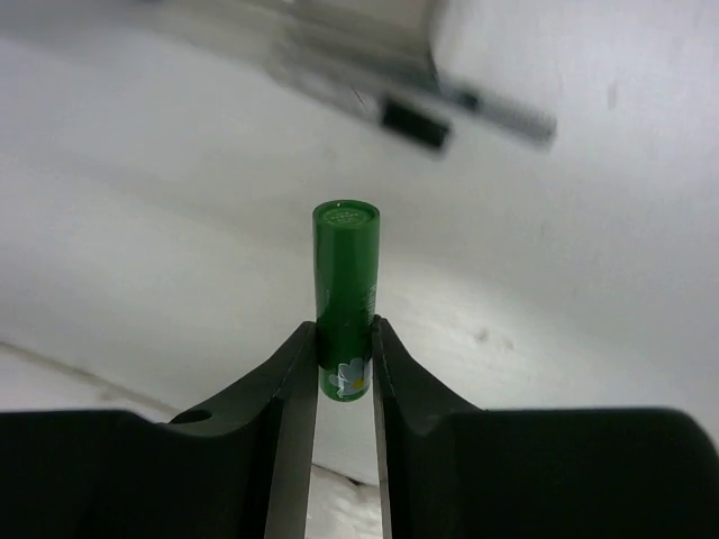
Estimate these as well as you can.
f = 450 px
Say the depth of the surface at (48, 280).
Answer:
Around 27.3 cm.
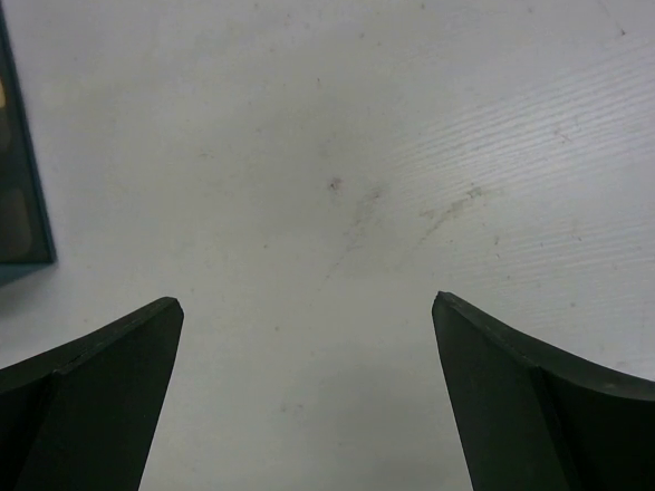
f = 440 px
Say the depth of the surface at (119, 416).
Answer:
Around 10.3 cm.
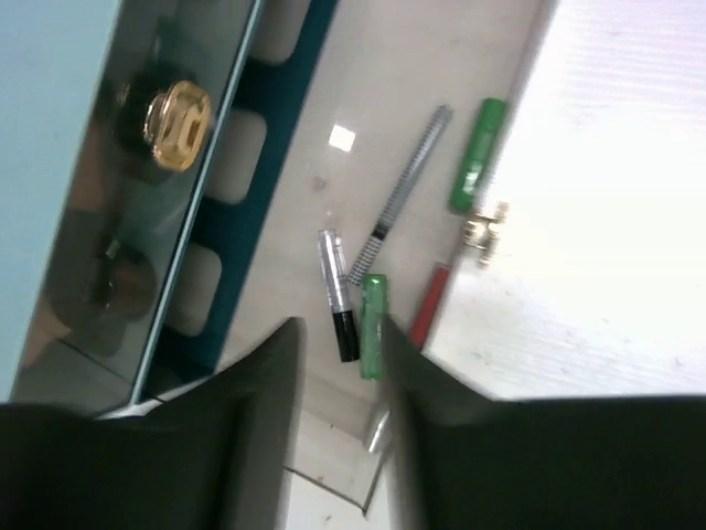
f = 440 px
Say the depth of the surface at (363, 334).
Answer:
Around 30.0 cm.
